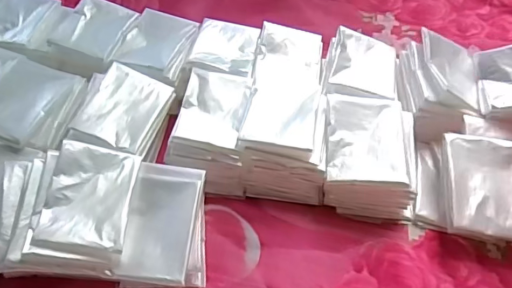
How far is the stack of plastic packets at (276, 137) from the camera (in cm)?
38.9
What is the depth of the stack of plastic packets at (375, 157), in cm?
37.6
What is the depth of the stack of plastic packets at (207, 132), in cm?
39.6
